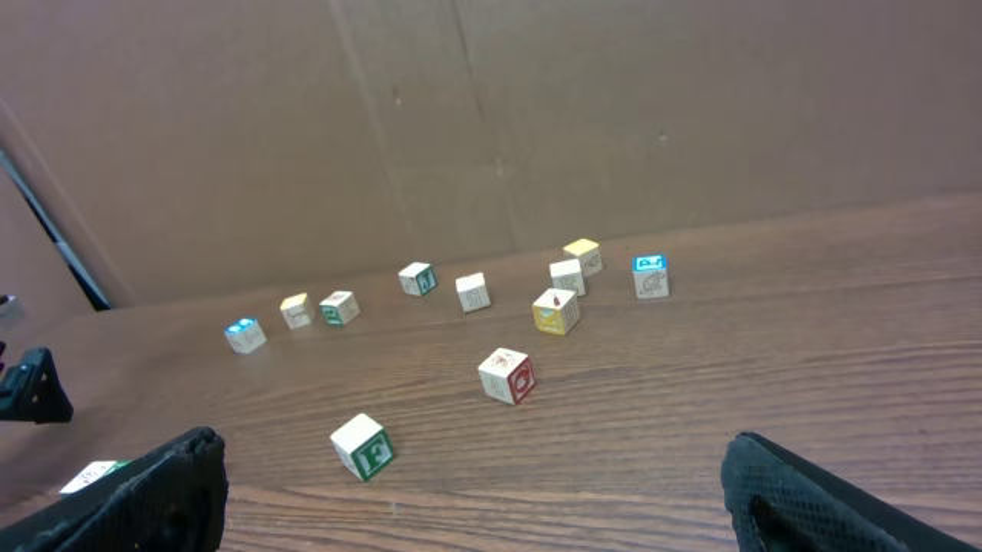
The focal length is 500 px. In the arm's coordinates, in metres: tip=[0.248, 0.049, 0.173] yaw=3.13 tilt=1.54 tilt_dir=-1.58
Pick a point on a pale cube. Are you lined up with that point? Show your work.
Pale cube: pixel (362, 445)
Spot straight below the gripper: below the picture
Error right in the picture ~ -0.131 m
Error up in the picture ~ 0.189 m
Picture right, in the arm's axes = (cos(yaw), sin(yaw)) = (cos(3.13), sin(3.13)) = (-1.000, 0.012)
Picture up, in the arm's axes = (-sin(yaw), cos(yaw)) = (-0.012, -1.000)
Move = error right * picture right + error up * picture up = -0.131 * (-1.000, 0.012) + 0.189 * (-0.012, -1.000) = (0.129, -0.191) m
Target = tip + move = (0.248, 0.049) + (0.129, -0.191) = (0.377, -0.142) m
Distance to move = sqrt(0.129**2 + (-0.191)**2) = 0.230 m
Lined up (within 0.02 m)? 0.230 >= 0.02, so no
